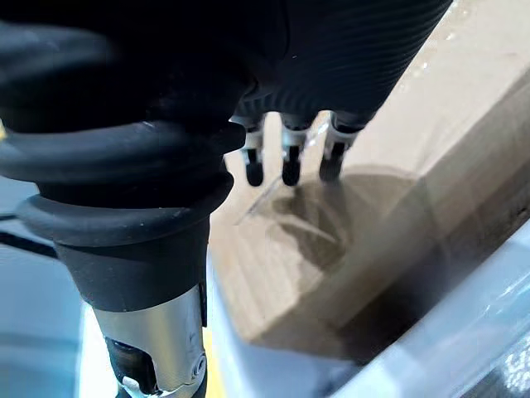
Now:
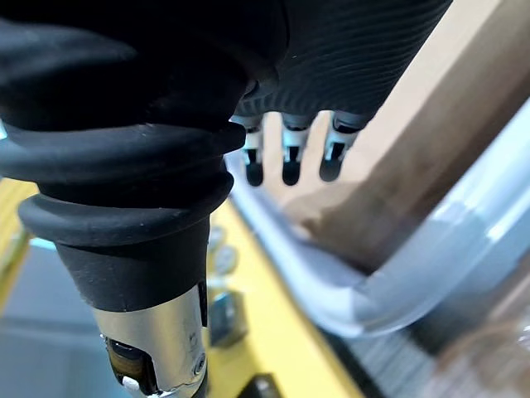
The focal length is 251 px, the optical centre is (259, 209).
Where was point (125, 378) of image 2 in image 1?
on the gripper
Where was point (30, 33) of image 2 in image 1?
on the gripper
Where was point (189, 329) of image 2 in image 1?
on the gripper
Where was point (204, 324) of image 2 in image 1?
on the gripper
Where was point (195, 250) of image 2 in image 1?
on the gripper
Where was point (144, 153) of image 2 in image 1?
on the gripper
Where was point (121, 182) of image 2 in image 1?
on the gripper
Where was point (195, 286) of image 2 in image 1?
on the gripper
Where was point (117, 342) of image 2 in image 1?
on the gripper
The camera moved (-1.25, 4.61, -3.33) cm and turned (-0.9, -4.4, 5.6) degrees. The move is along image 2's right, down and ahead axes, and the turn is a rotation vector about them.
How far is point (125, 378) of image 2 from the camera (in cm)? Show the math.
Same point in image 1: it moves with the camera, so can't triangulate
Estimated depth: about 7.4 cm
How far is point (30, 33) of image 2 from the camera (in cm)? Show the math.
Same point in image 1: it moves with the camera, so can't triangulate
Estimated depth: about 3.4 cm
